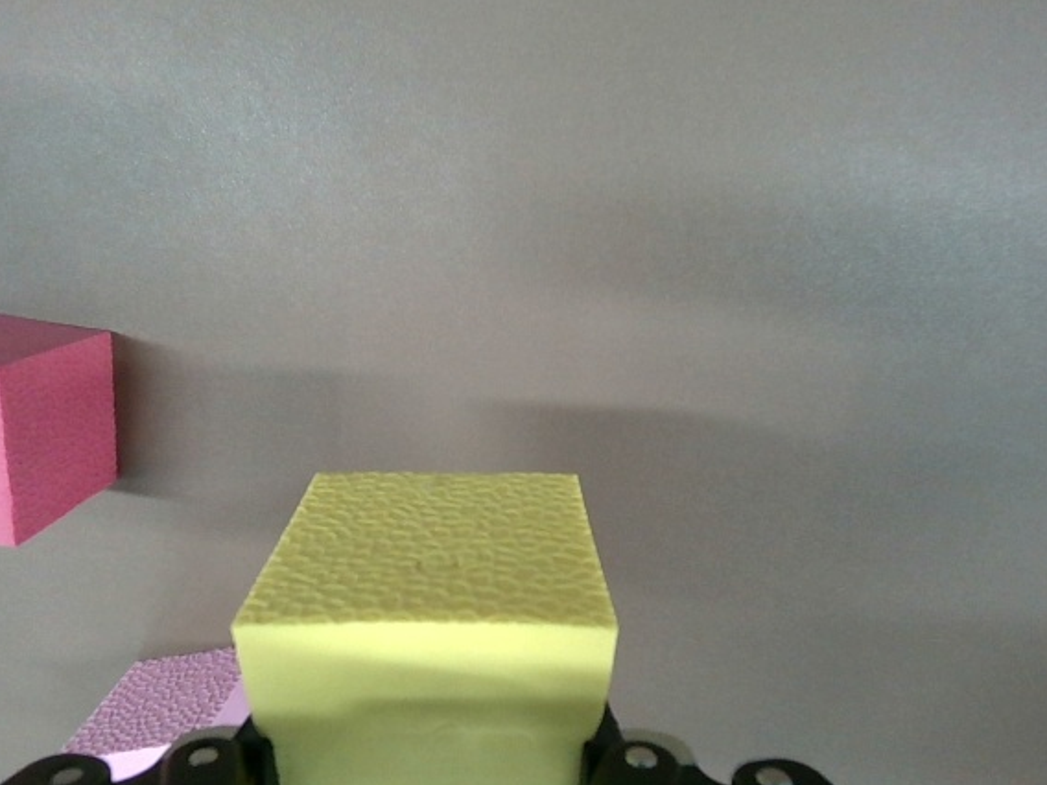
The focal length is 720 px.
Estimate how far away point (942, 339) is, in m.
0.244
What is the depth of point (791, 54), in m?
0.220
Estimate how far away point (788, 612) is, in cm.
28.2
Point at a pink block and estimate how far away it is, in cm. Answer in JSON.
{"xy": [2, 400], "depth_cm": 21.1}
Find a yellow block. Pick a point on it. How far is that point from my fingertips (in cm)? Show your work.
Where the fingertips would meet: pixel (440, 716), depth ≈ 16.4 cm
Yellow block: pixel (424, 627), depth ≈ 11.1 cm
Ahead = object depth − fingertip depth = 11.1 − 16.4 = -5.3 cm
Right of the fingertips ≈ 0.1 cm
Down from the fingertips ≈ -3.4 cm
Total distance = √(ahead² + right² + down²) = √((-5.3)² + 0.1² + (-3.4)²) = 6.3 cm
